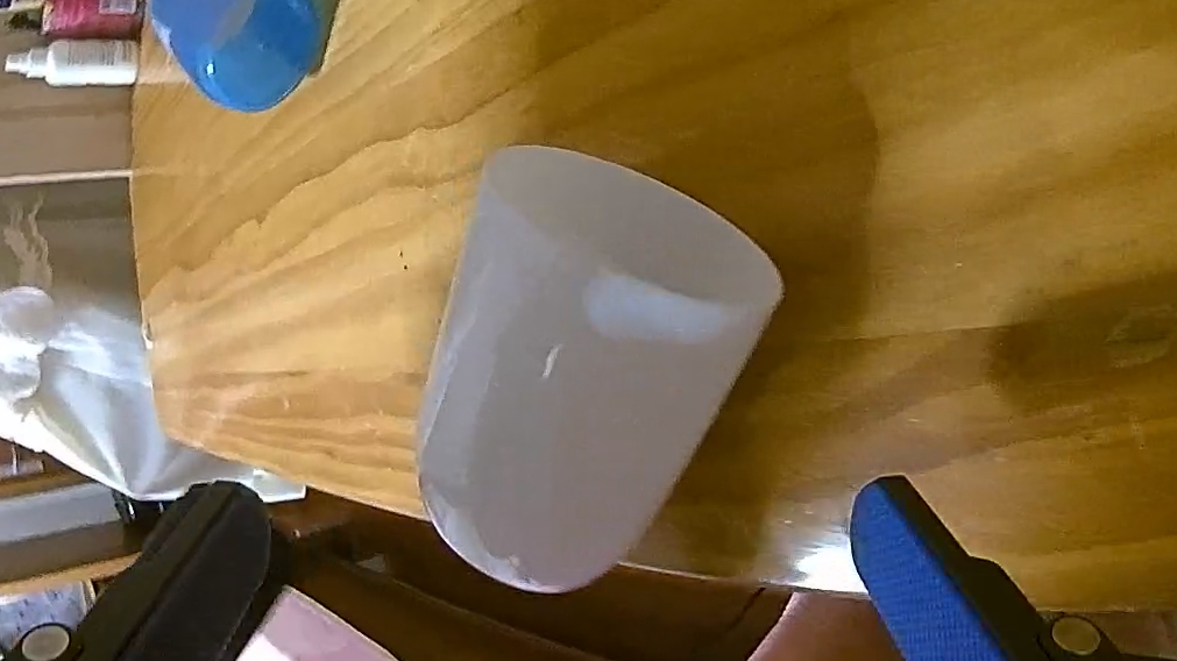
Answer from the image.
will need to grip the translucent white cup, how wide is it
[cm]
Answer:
6
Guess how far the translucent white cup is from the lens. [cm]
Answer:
13
